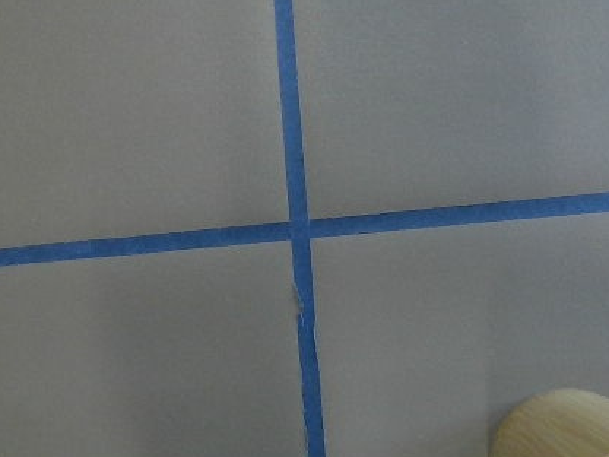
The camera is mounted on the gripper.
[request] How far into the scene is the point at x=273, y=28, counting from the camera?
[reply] 37.8cm
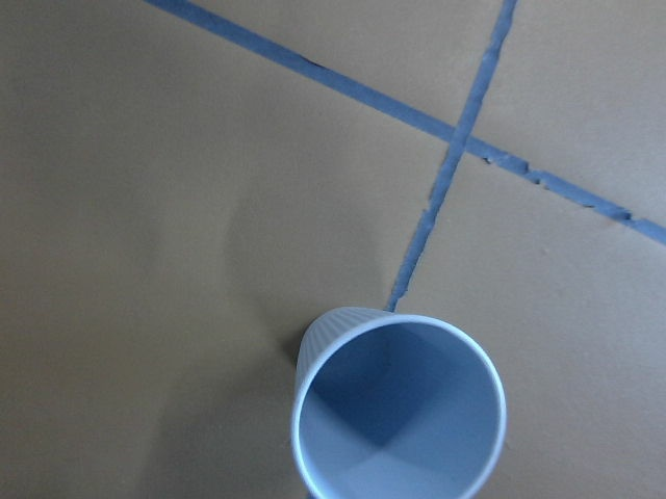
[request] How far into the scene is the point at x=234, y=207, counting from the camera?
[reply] 26.7cm
